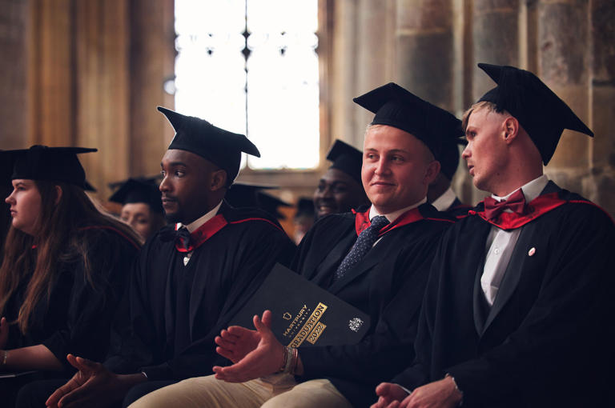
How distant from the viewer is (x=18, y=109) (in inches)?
293

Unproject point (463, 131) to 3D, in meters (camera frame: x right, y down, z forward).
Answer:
(0.63, -0.29, 2.91)

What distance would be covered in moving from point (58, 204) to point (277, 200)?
3.21 m

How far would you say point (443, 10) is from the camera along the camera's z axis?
19.7ft

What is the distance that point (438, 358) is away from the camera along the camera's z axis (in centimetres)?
235

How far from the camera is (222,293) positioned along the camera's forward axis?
3.22 metres

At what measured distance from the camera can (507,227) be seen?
236cm

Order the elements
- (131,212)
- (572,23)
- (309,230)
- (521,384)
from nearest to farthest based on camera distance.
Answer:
(521,384) < (309,230) < (572,23) < (131,212)

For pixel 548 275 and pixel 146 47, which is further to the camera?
pixel 146 47

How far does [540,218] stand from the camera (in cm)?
230

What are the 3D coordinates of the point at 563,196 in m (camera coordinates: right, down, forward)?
(0.83, -0.02, 2.34)

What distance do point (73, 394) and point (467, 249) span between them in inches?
63.2

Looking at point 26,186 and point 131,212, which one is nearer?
point 26,186

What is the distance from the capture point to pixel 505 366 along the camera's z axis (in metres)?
2.15

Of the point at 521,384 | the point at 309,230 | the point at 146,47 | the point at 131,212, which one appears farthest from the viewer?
the point at 146,47

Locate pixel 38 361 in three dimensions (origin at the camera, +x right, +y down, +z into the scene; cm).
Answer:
(-125, 73, 333)

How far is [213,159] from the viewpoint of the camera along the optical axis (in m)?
3.37

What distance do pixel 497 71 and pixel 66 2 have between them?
11.4 metres

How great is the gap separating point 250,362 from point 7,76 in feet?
19.6

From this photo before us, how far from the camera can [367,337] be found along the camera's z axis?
2619 millimetres

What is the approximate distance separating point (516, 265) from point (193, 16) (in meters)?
13.9

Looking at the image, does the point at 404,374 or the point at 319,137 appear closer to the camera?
the point at 404,374

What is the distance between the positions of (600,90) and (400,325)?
2107mm
